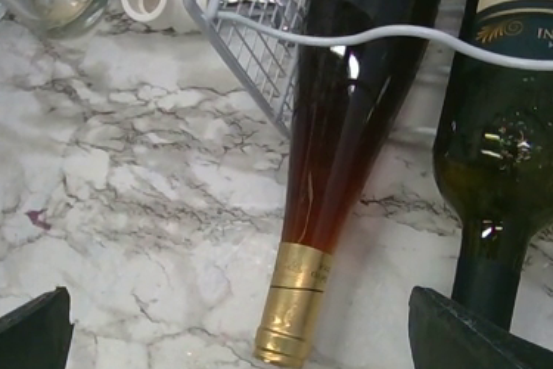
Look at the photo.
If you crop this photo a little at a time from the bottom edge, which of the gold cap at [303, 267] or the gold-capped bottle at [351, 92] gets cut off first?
the gold cap
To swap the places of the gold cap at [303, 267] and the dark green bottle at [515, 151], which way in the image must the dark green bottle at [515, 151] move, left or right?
left
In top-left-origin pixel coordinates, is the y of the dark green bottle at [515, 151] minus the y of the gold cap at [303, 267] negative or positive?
negative
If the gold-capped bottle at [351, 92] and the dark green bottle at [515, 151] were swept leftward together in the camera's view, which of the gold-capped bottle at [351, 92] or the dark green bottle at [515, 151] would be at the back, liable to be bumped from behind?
the dark green bottle
